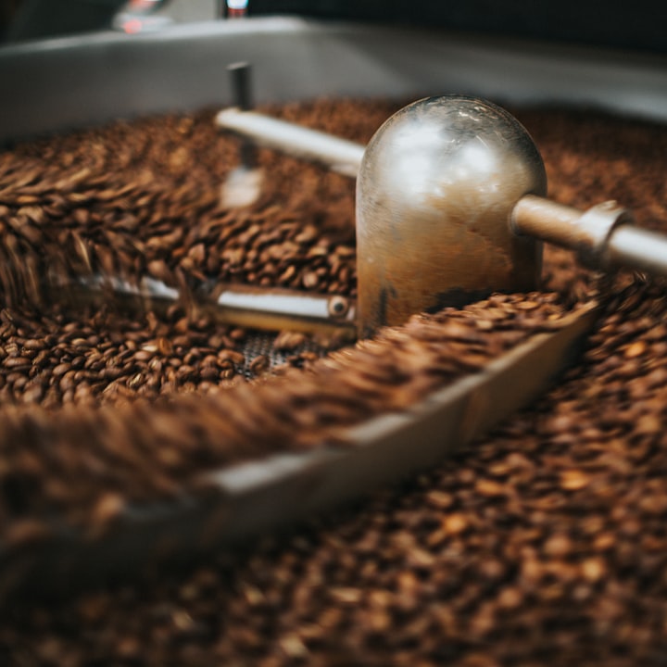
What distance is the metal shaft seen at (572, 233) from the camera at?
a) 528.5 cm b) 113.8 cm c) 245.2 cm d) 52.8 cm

d)

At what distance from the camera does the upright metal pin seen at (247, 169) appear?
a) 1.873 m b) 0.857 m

b)

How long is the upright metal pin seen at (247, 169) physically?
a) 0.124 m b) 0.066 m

a)

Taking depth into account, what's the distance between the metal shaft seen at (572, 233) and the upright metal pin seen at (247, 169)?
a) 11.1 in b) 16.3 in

b)

